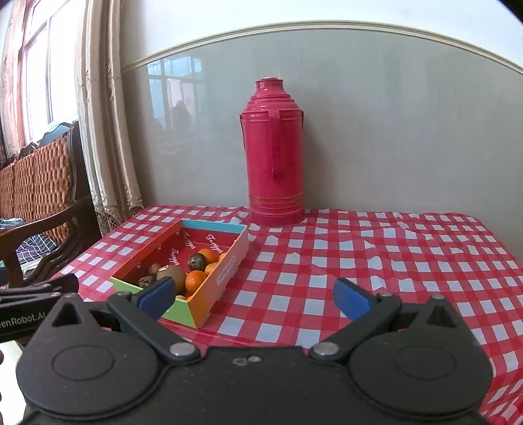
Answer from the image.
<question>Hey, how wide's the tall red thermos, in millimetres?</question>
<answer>143 mm or so.</answer>
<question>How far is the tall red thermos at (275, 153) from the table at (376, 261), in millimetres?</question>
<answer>Straight line: 313 mm.</answer>
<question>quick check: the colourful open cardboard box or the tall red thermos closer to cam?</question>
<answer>It looks like the colourful open cardboard box is nearer.</answer>
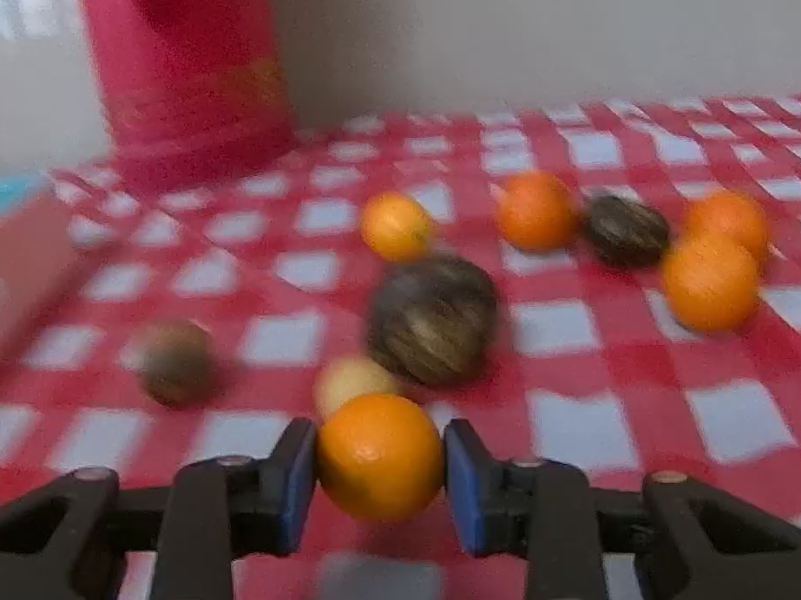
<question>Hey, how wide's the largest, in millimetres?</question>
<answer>45 mm or so.</answer>
